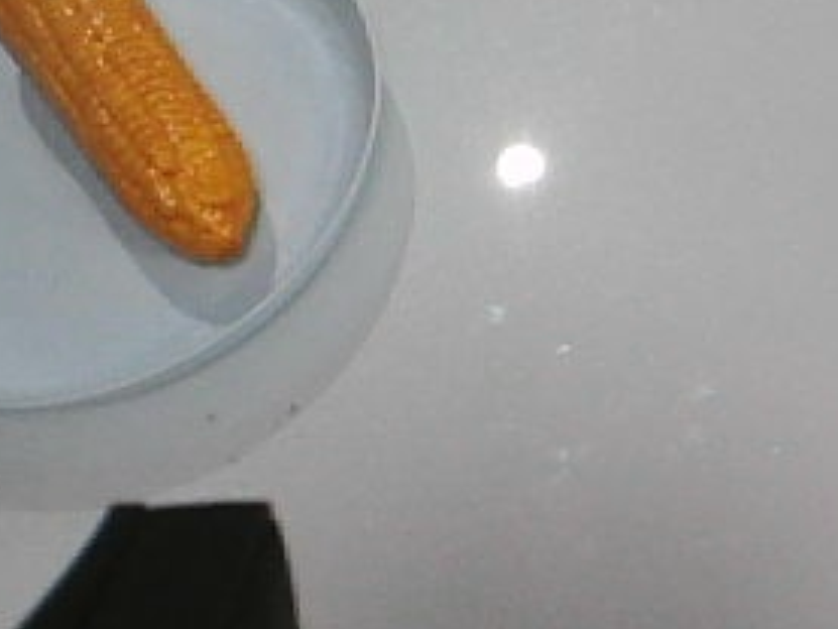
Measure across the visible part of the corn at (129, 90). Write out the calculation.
True size ≈ 3.8 cm
Opposite edges: (73, 133), (177, 55)
Size in pixels = √((177 − 73)² + (133 − 55)²) = 130 px
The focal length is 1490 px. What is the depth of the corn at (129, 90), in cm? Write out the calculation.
Distance from the camera = focal length × true size / size in pixels = 1490 × 3.8 / 130 = 43.6 cm
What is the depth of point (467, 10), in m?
0.489
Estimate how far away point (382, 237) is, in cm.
44.9
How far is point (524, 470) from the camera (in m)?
0.407
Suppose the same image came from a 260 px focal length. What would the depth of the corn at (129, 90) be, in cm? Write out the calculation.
Distance from the camera = focal length × true size / size in pixels = 260 × 3.8 / 130 = 7.6 cm
